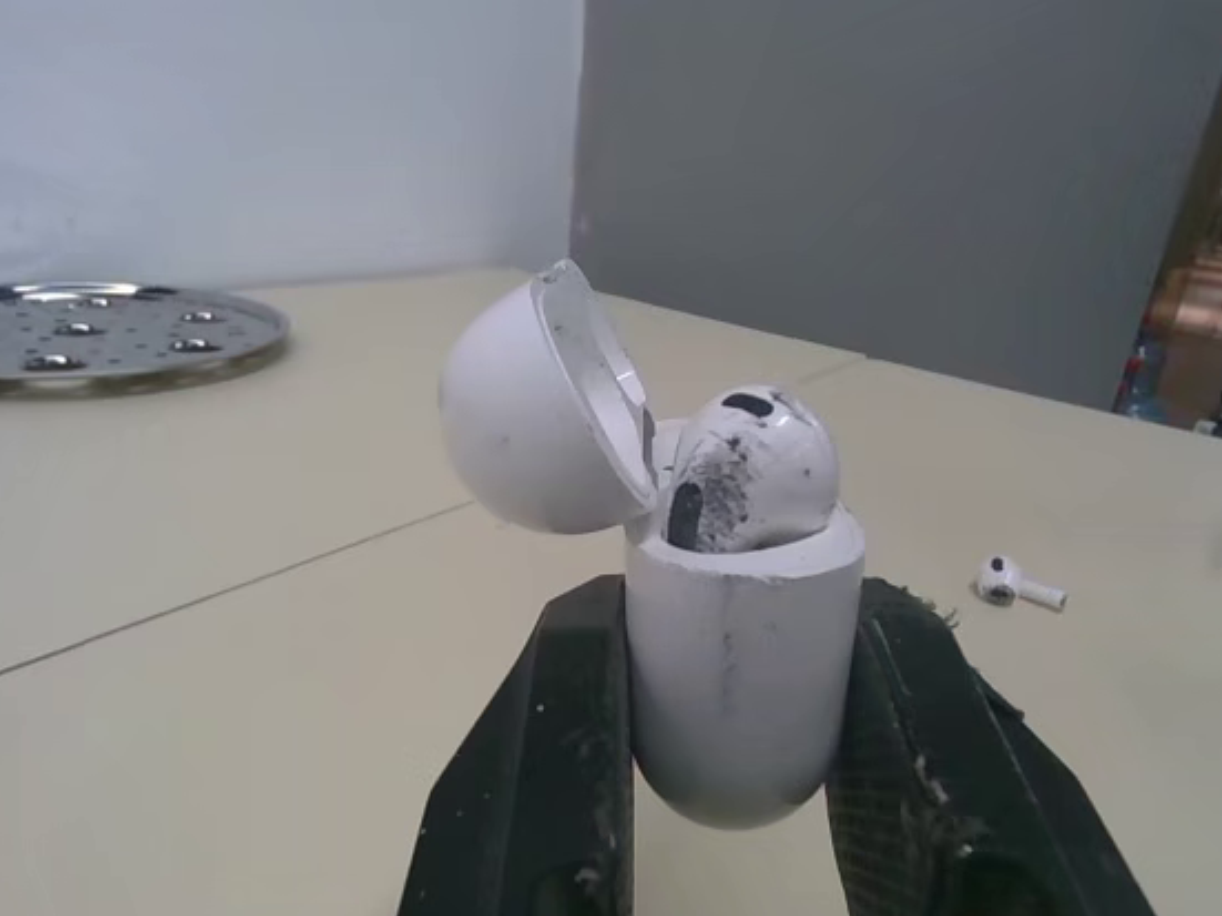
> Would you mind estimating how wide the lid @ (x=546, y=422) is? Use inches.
0.7 inches.
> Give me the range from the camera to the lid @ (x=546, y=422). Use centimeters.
6.8 centimeters.
